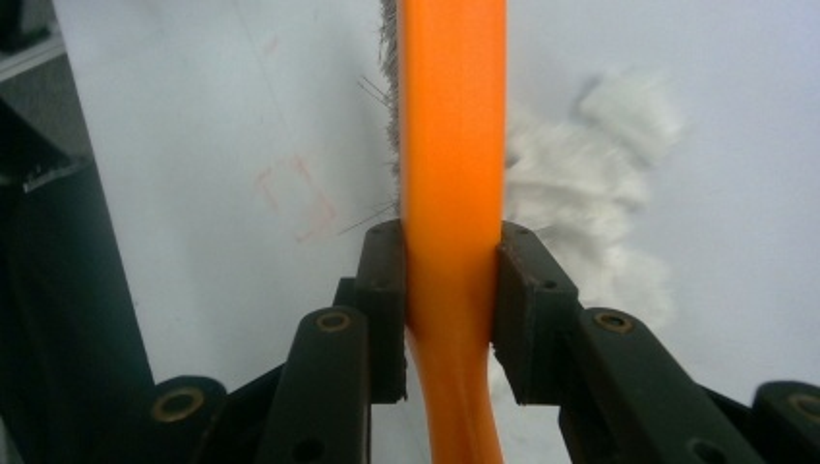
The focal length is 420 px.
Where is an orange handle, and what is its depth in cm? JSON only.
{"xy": [451, 29], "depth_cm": 8.3}
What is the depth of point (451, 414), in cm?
9.6
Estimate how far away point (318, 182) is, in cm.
22.8
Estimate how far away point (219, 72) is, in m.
0.250
